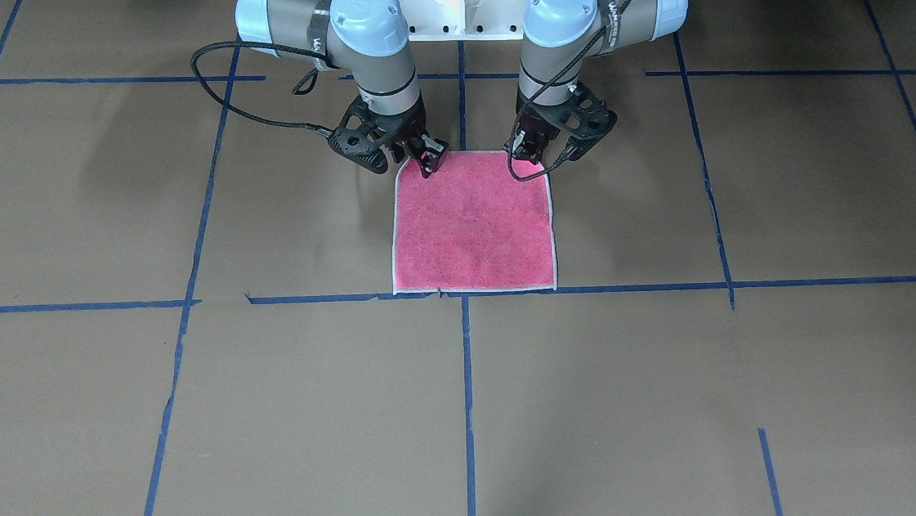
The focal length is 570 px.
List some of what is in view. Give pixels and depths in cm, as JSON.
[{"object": "pink and grey towel", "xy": [462, 222], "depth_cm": 88.4}]
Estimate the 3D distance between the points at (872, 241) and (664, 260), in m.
0.337
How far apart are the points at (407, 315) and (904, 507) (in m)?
0.708
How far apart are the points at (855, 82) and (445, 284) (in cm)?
82.2
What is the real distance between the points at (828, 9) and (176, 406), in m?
1.302
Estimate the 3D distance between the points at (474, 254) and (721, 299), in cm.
37.5
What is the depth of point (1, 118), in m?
0.920
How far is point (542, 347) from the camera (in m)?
0.807
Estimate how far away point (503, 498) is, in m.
0.724
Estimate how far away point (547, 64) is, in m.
0.652
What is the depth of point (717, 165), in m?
0.941
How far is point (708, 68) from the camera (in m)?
1.023
